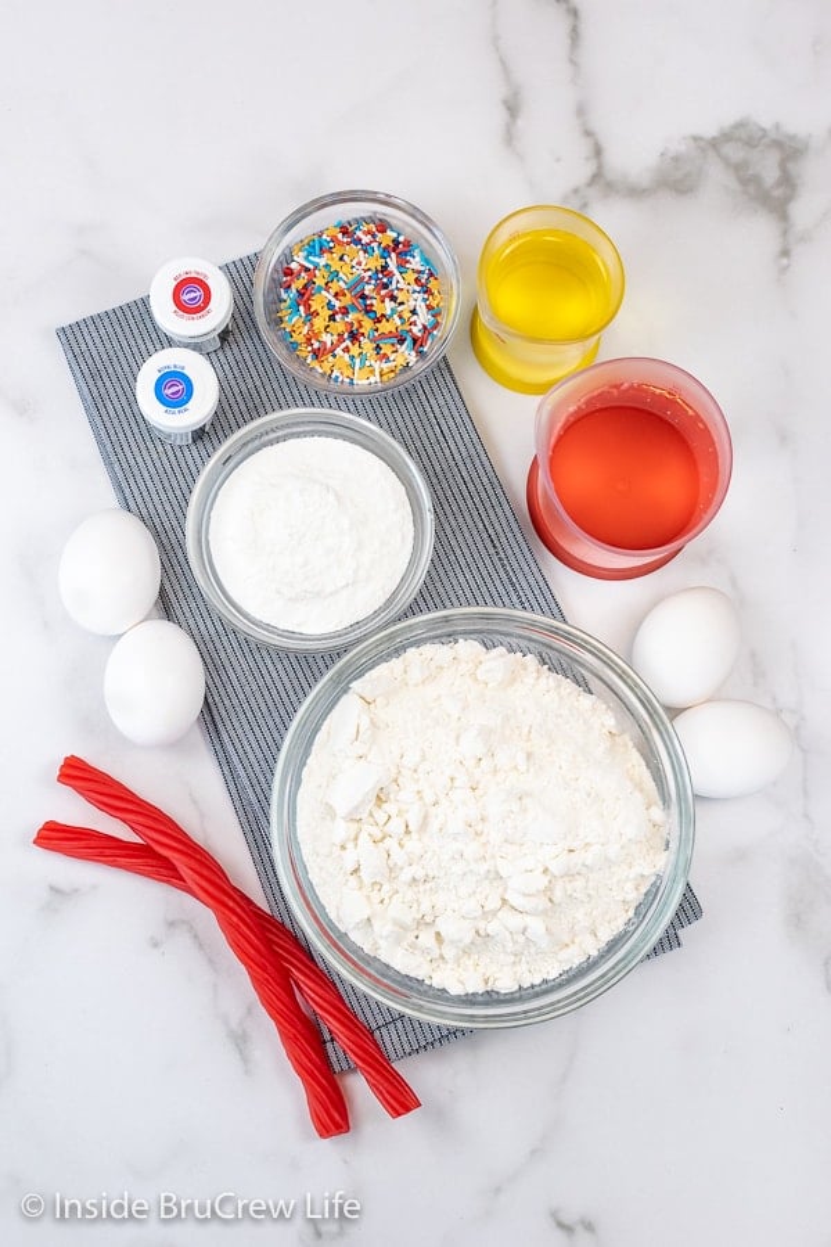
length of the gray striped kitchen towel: 360 mm.
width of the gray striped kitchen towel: 160 mm.
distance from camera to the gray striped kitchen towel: 836 mm.
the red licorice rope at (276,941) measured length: 200 mm.
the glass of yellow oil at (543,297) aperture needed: 66 mm.
